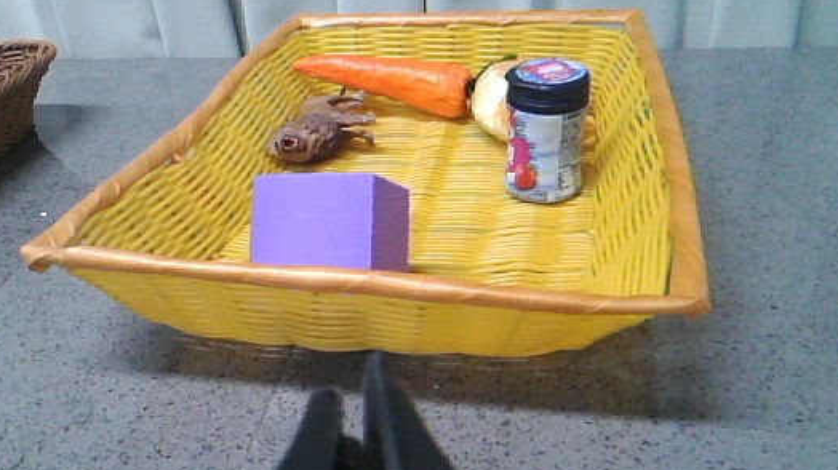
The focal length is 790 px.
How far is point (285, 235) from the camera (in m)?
0.350
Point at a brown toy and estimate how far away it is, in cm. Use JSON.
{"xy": [315, 131], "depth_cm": 54.8}
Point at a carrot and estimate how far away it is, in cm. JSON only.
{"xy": [386, 83], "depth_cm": 60.2}
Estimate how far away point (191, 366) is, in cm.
39.5
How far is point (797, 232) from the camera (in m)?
0.457
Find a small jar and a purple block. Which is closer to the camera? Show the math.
Small jar: pixel (546, 130), depth ≈ 46.3 cm
Purple block: pixel (327, 223), depth ≈ 34.7 cm
Compare the depths: 34.7 < 46.3
Closer to the camera: purple block
